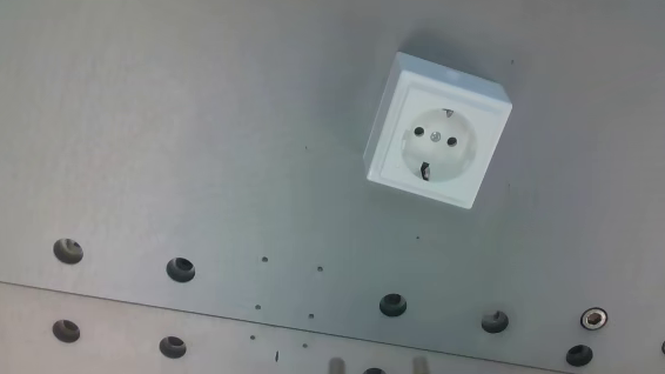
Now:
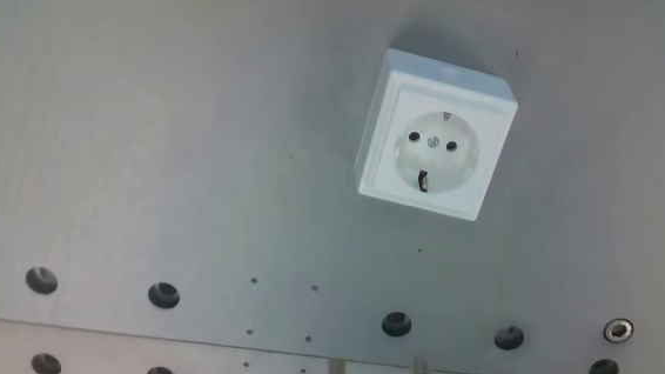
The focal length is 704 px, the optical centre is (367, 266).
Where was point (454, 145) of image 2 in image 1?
[454, 140]
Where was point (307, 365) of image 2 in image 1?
[309, 340]
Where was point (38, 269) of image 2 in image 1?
[65, 241]
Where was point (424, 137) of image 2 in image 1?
[428, 132]
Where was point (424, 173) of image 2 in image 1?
[426, 164]
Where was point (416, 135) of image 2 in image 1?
[421, 130]
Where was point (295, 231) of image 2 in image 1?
[305, 214]
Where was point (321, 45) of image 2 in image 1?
[338, 46]
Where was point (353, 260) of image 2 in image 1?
[356, 244]
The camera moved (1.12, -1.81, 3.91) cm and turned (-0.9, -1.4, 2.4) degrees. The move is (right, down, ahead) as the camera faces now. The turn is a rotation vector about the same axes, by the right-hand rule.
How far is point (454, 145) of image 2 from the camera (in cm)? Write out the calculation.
In image 1: (454, 140)
Lens distortion: small
Without the rotation = (454, 140) rotated by (0.9, 1.4, -2.4) degrees = (466, 124)
Shift in y = 124 - 145 = -21 px
Pixels from centre = 124 - 266 = -142 px
Depth = (focal length * move down - pixels from centre * move ahead) / shift = (704 * (-1.81) - (-142) * 3.91) / (-21) = (-1274.24 - (-555.22)) / (-21) = -719.02 / (-21) = 34.2 cm
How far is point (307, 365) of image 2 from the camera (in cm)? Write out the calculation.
In image 1: (309, 340)
Lens distortion: small
Without the rotation = (309, 340) rotated by (0.9, 1.4, -2.4) degrees = (329, 331)
Shift in y = 331 - 365 = -34 px
Pixels from centre = 331 - 266 = 65 px
Depth = (focal length * move down - pixels from centre * move ahead) / shift = (704 * (-1.81) - 65 * 3.91) / (-34) = (-1274.24 - 254.15) / (-34) = -1528.39 / (-34) = 45.0 cm
